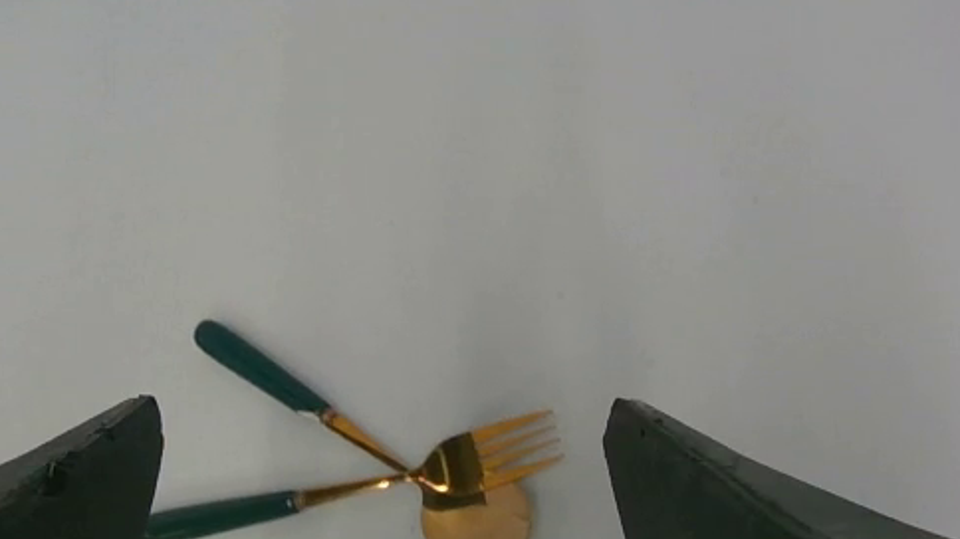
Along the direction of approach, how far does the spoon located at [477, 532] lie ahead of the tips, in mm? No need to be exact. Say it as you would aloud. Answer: Forty millimetres
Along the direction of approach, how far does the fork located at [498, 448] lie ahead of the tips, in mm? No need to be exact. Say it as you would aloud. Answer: Seventy-three millimetres
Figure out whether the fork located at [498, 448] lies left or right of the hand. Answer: Right
